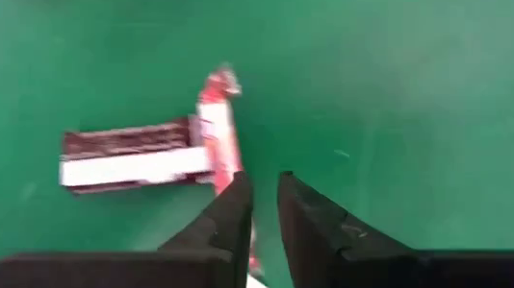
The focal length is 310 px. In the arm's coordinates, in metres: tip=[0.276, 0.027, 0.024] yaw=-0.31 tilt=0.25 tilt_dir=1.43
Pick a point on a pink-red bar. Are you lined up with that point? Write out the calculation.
Pink-red bar: pixel (218, 133)
Spot straight below the gripper: (262, 165)
Gap right in the image ≈ -0.019 m
Gap up in the image ≈ 0.015 m
Image right, in the arm's axes = (cos(yaw), sin(yaw)) = (cos(-0.31), sin(-0.31)) = (0.952, -0.305)
Image up, in the arm's axes = (-sin(yaw), cos(yaw)) = (0.305, 0.952)
Move = gap right × image right + gap up × image up = -0.019 × (0.952, -0.305) + 0.015 × (0.305, 0.952) = (-0.014, 0.020) m
Goal = tip + move = (0.276, 0.027) + (-0.014, 0.020) = (0.262, 0.047) m
Distance to move = √((-0.014)² + 0.020²) = 0.024 m
Lined up (within 0.02 m)? 0.024 ≥ 0.02, so no
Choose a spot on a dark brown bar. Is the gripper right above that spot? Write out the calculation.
Dark brown bar: pixel (131, 156)
Spot straight below the gripper: (262, 165)
Gap right in the image ≈ -0.058 m
Gap up in the image ≈ 0.004 m
Image right, in the arm's axes = (cos(yaw), sin(yaw)) = (cos(-0.31), sin(-0.31)) = (0.952, -0.305)
Image up, in the arm's axes = (-sin(yaw), cos(yaw)) = (0.305, 0.952)
Move = gap right × image right + gap up × image up = -0.058 × (0.952, -0.305) + 0.004 × (0.305, 0.952) = (-0.054, 0.021) m
Goal = tip + move = (0.276, 0.027) + (-0.054, 0.021) = (0.222, 0.048) m
Distance to move = √((-0.054)² + 0.021²) = 0.058 m
Lined up (within 0.02 m)? 0.058 ≥ 0.02, so no
